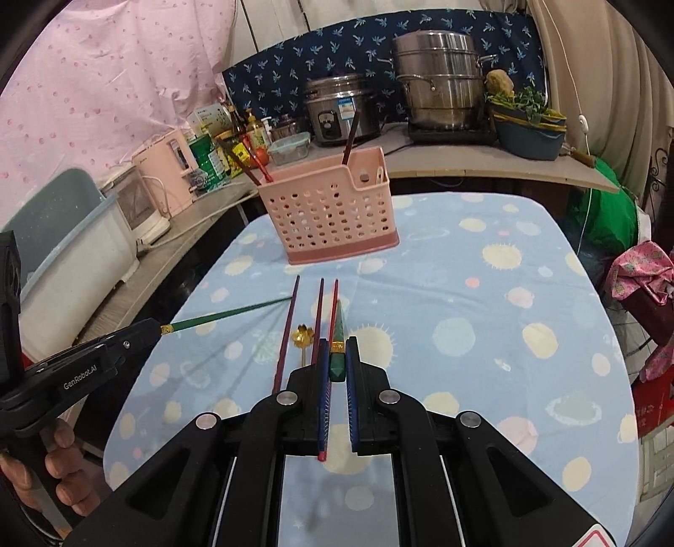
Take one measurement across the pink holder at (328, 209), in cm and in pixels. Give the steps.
Real size ~ 16.2 cm
Edges: (318, 159), (340, 258)
Size in the image = sqrt((340 - 318)**2 + (258 - 159)**2) = 101 px
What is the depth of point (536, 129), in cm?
42.9
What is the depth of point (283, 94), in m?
0.982
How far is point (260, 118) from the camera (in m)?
1.097
